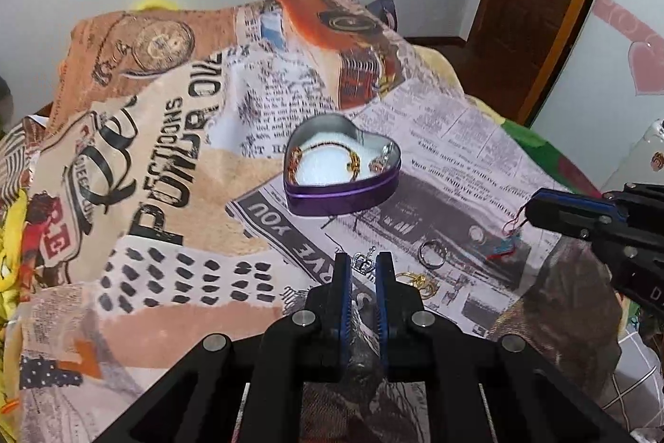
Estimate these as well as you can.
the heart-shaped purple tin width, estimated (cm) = 9.8
